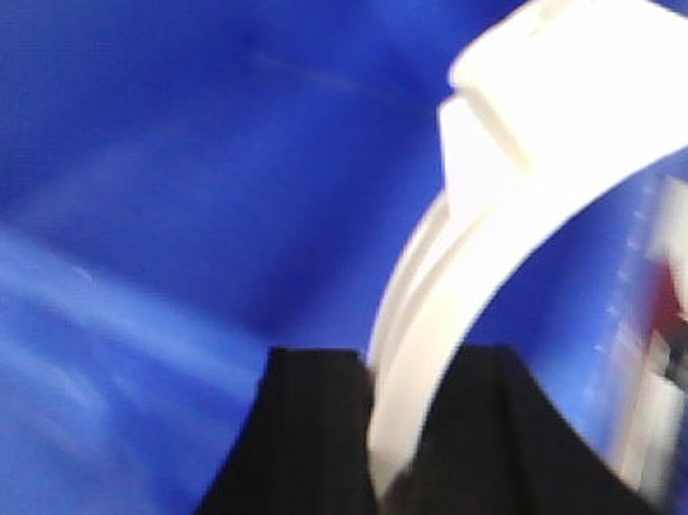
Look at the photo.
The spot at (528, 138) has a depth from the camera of ten centimetres.
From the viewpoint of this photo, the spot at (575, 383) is twenty-three centimetres away.
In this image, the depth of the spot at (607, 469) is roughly nine centimetres.
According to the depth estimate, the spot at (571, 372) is twenty-three centimetres from the camera.
